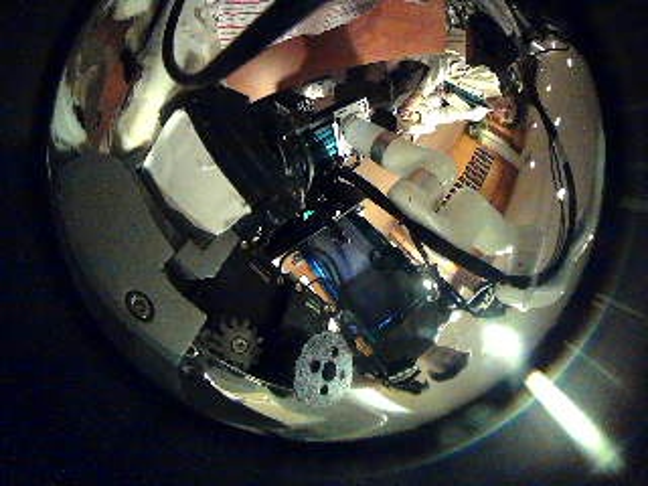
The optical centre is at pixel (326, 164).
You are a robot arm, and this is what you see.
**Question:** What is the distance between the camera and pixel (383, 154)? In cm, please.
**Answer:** ~34.8 cm

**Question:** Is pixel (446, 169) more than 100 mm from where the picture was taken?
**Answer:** Yes

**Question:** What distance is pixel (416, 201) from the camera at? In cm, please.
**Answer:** ~23.3 cm

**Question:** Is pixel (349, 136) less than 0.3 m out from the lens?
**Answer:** No

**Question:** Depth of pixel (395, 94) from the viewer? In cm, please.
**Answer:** ~70.2 cm

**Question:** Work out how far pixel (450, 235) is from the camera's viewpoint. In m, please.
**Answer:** ~0.184 m

